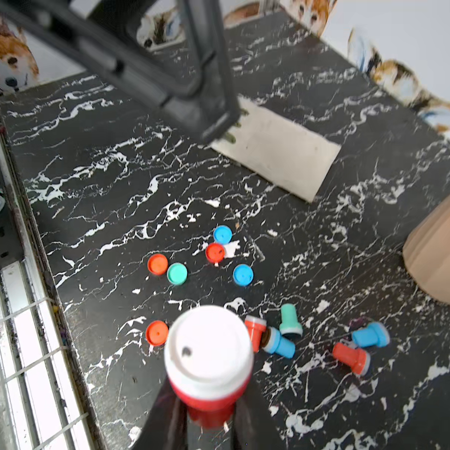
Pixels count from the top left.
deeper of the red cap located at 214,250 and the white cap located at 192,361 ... red cap
